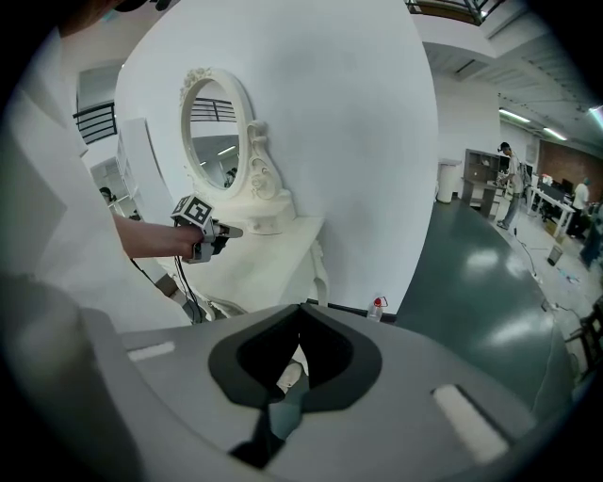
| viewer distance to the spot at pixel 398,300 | 70.7 cm. |
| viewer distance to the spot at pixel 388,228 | 51.9 cm. |
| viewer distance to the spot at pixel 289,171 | 54.9 cm. |
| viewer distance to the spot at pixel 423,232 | 46.6 cm. |
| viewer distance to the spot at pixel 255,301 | 30.8 cm. |
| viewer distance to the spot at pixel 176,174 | 89.7 cm. |
